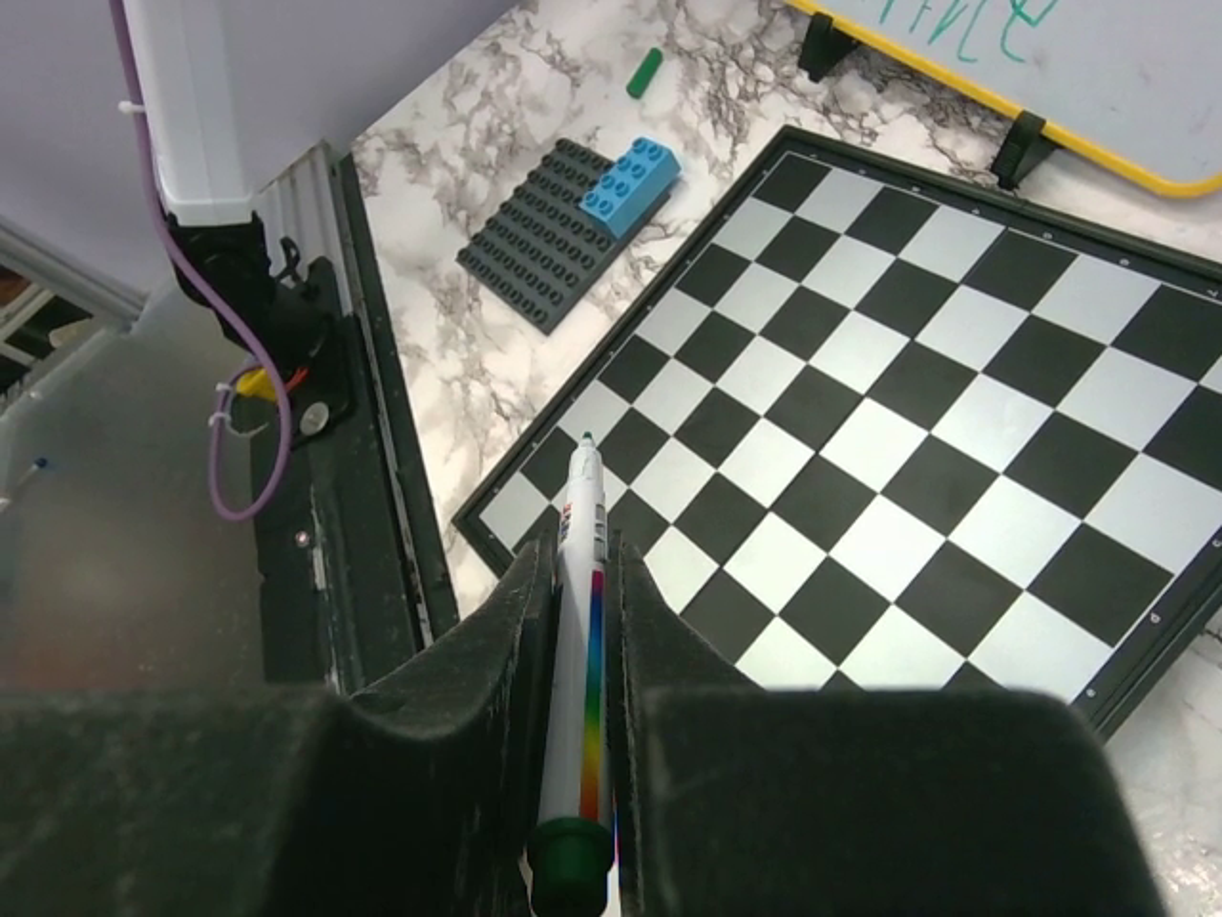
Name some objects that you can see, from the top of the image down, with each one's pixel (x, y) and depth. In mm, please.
1. green marker cap: [648, 67], 569 mm
2. whiteboard with yellow frame: [1131, 86], 332 mm
3. blue toy brick: [646, 172], 487 mm
4. black and white checkerboard: [879, 423], 349 mm
5. green marker cap: [569, 860], 85 mm

